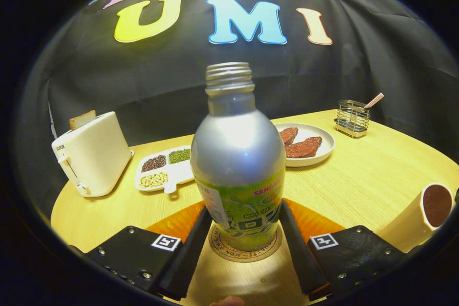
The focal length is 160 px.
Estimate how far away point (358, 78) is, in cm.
74.0
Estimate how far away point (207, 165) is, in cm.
8.0
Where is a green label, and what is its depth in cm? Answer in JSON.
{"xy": [242, 205], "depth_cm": 8.6}
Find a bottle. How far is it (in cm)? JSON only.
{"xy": [238, 155], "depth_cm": 7.7}
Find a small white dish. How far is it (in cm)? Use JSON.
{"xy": [309, 131], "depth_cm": 41.8}
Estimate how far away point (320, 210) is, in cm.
18.0
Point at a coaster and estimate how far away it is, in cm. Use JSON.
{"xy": [236, 255], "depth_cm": 12.0}
